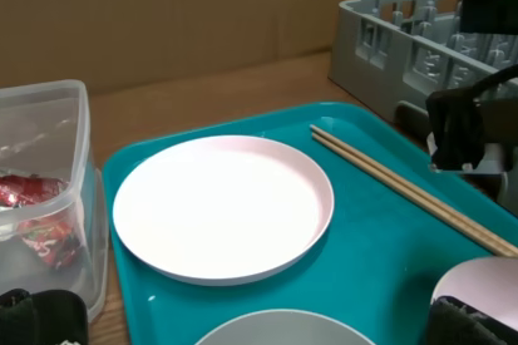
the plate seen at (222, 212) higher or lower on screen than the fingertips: Higher.
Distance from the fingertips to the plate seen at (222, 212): 26.3 cm.
